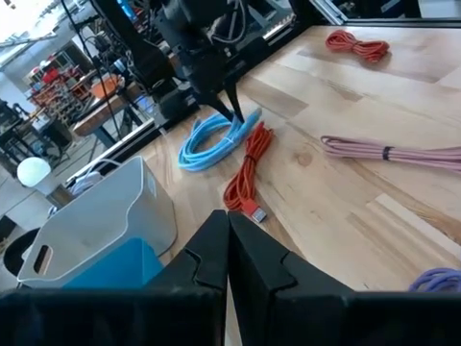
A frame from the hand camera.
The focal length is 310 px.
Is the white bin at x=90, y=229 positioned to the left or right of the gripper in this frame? Left
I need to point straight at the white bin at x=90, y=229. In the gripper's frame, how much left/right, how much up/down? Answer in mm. Left by 190 mm, down by 193 mm
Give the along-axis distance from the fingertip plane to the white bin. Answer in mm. 338 mm
